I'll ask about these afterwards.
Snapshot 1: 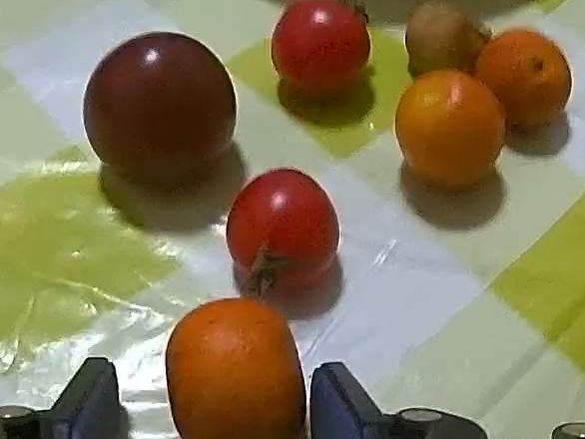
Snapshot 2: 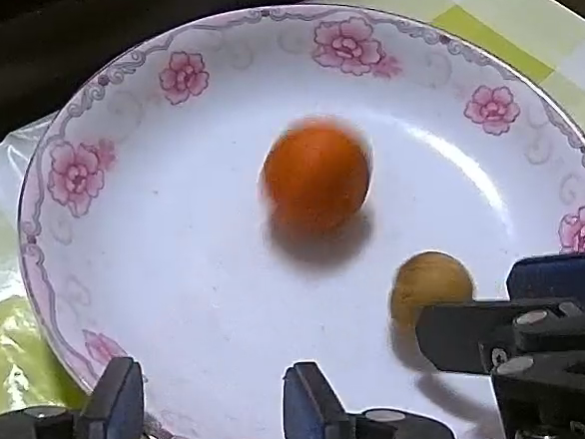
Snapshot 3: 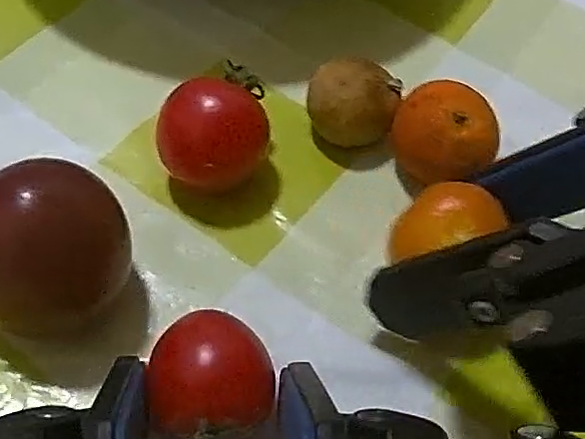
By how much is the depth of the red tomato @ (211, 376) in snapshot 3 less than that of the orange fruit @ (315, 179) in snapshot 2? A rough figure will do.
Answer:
8 cm.
